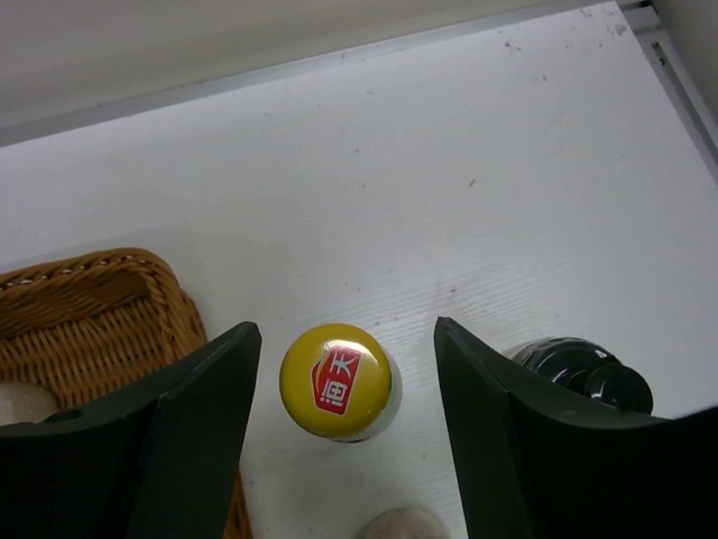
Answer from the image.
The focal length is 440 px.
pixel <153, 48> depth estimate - 362 millimetres
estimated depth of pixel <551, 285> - 328 millimetres
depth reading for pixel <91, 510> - 60 millimetres
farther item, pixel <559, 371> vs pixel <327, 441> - Pixel <327, 441>
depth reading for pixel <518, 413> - 72 millimetres
